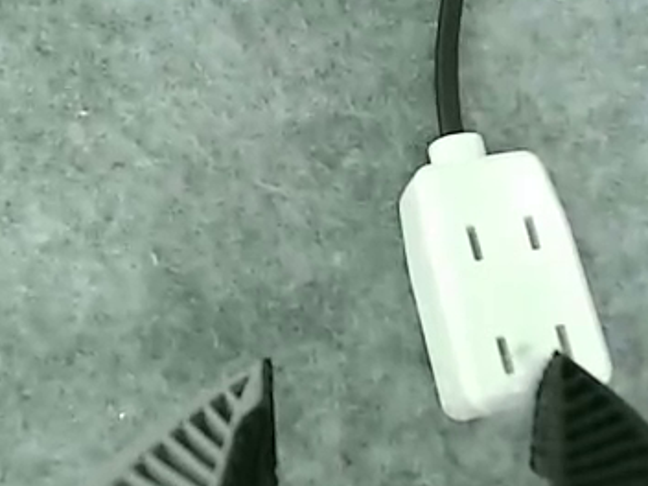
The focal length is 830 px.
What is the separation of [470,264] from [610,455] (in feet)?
0.193

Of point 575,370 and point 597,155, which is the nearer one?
point 575,370

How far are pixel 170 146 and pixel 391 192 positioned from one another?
4.7cm

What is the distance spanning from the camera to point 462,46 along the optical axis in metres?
0.187

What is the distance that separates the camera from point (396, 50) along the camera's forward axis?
0.185 m

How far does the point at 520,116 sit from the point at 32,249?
0.352 ft

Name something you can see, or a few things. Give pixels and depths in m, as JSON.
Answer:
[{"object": "outlet socket", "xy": [501, 278], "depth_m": 0.156}]

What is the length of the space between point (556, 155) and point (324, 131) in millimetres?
53

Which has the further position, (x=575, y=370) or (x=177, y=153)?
(x=177, y=153)

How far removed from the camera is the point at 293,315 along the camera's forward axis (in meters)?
0.171

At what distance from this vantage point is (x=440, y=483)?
16.8 cm

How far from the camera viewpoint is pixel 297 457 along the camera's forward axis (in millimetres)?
166

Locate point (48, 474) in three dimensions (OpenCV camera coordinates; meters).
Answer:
(-0.052, 0.044, 0.160)

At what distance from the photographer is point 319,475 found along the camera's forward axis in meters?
0.166

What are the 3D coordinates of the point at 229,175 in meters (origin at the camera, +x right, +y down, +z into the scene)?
(-0.020, -0.014, 0.175)

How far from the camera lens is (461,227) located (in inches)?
6.27

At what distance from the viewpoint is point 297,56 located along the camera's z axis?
0.181m

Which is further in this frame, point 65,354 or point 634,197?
point 634,197
